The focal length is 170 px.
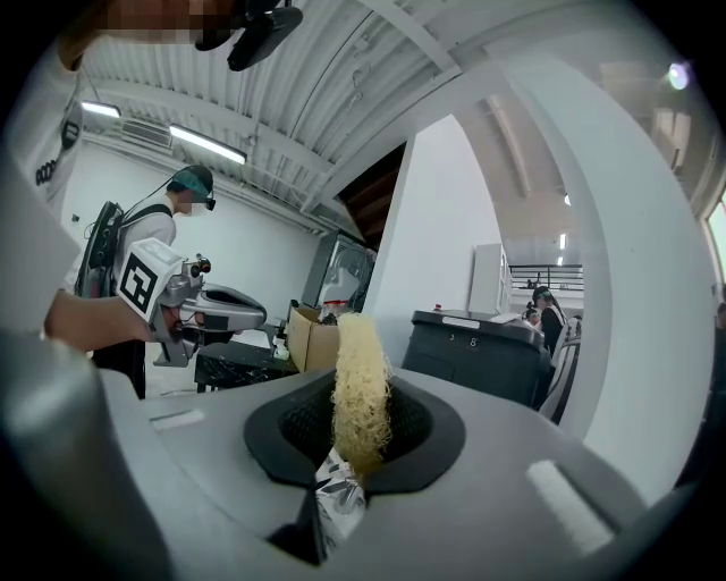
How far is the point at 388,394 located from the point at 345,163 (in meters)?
2.080

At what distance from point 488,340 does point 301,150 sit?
251.0 cm

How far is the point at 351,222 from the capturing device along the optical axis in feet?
9.966

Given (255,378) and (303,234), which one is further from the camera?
(303,234)

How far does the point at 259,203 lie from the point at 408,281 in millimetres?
3066

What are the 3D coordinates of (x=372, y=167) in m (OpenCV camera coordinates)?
(0.146, -1.494, 1.942)

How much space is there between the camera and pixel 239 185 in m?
2.398

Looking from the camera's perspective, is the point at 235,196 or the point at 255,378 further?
the point at 235,196

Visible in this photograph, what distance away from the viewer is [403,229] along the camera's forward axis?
3.153ft

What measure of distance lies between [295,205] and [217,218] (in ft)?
4.991

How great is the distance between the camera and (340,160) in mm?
1614

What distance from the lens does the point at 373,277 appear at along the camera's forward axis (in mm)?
931

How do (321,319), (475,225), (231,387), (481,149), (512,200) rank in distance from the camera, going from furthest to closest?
(512,200) → (481,149) → (475,225) → (321,319) → (231,387)

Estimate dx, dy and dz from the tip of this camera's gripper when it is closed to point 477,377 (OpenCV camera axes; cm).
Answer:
(38.5, 25.3, 34.9)

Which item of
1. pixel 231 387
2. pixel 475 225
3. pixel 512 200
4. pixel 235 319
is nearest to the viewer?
pixel 235 319

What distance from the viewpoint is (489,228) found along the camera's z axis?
2.137 m

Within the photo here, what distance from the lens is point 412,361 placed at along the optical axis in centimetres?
67.4

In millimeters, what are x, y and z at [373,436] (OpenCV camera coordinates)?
(7, 85, 76)

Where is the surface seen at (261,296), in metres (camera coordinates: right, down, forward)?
(-1.886, 0.243, 2.964)

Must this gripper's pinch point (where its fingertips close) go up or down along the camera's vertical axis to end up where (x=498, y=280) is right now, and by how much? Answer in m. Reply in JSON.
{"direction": "up", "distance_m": 0.082}

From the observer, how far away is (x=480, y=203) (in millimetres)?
1931

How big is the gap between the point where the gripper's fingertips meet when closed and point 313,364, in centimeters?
78.3

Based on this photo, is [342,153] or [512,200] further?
[512,200]

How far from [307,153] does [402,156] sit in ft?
3.804

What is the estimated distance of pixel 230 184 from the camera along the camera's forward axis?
2.288m

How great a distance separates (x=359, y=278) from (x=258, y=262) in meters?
2.212

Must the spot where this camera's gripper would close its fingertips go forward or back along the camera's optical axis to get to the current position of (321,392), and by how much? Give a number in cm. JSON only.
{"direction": "back", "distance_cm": 2.8}
